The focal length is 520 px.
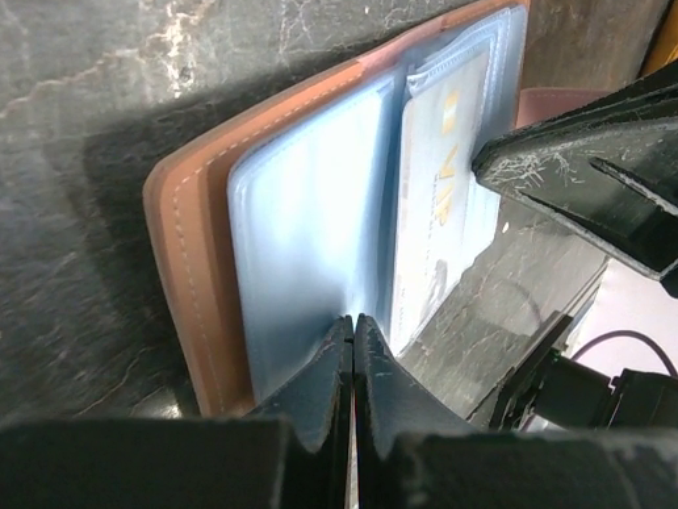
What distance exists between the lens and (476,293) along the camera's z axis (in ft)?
0.864

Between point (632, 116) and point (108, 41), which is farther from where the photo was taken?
point (632, 116)

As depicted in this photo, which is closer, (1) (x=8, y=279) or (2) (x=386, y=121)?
(1) (x=8, y=279)

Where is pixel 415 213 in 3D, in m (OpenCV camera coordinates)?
(0.022, -0.011, 0.144)

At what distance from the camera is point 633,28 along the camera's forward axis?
1.083ft

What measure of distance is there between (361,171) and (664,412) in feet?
1.346

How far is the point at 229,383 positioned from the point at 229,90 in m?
0.060

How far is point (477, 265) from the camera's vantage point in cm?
24.7

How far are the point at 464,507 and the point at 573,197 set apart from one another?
165mm

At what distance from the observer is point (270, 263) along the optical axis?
0.337 feet

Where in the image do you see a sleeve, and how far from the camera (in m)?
(439, 209), 0.158 m

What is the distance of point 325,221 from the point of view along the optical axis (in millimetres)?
115

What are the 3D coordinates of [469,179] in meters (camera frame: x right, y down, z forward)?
(0.044, -0.025, 0.173)

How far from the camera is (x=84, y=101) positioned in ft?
0.249

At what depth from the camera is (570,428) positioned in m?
0.032

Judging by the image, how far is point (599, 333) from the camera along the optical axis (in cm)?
74.5

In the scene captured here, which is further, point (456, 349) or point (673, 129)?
point (456, 349)

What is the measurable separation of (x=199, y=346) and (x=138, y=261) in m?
0.020
